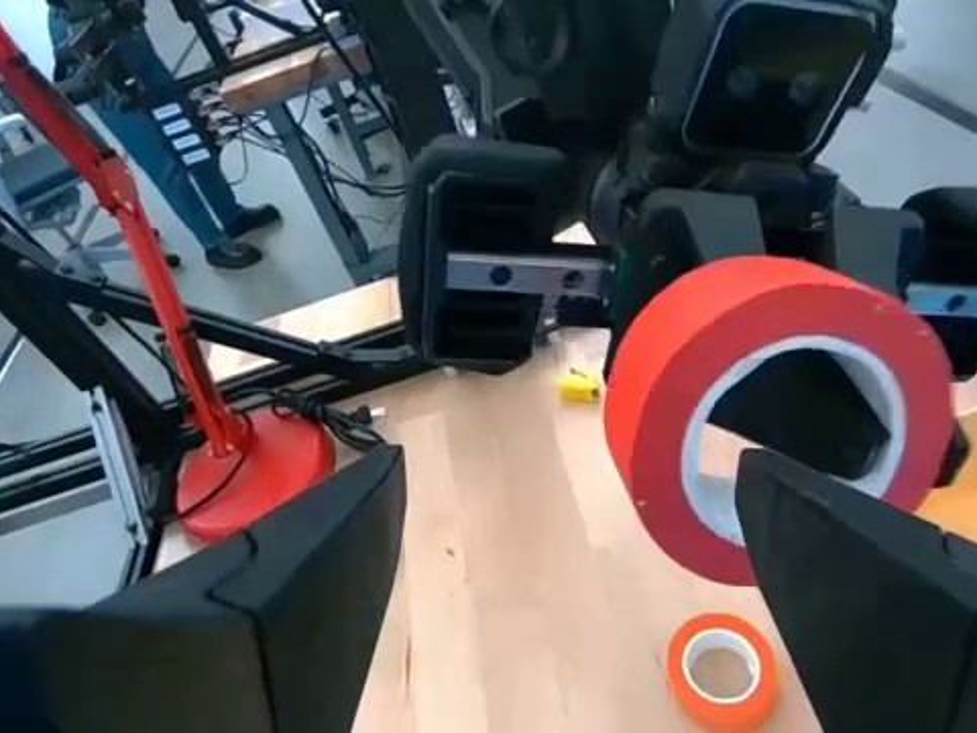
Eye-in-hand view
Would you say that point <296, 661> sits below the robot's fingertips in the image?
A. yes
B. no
A
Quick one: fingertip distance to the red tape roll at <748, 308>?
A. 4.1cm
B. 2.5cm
A
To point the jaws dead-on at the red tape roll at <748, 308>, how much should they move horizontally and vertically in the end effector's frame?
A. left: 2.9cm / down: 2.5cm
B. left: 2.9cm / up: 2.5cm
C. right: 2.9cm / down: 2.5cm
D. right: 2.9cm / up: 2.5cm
D
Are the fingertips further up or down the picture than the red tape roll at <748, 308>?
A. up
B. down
B
